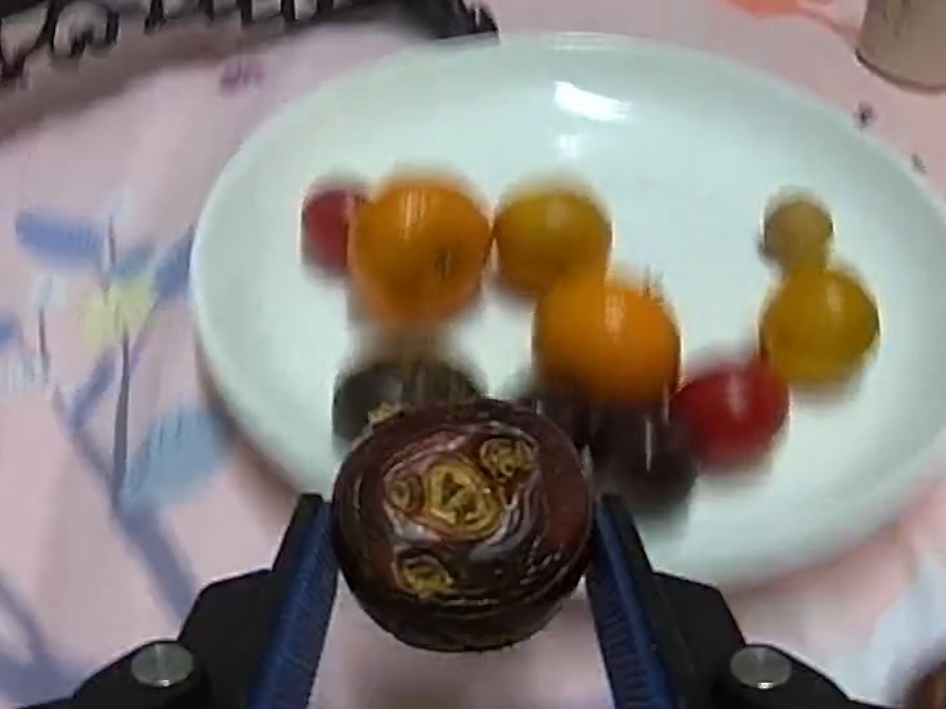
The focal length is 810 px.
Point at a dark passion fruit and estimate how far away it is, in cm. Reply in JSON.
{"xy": [465, 520], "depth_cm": 10.9}
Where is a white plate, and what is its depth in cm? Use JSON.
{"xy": [879, 212], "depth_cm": 27.3}
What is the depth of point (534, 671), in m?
0.177
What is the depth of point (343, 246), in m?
0.258
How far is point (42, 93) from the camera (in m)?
0.394
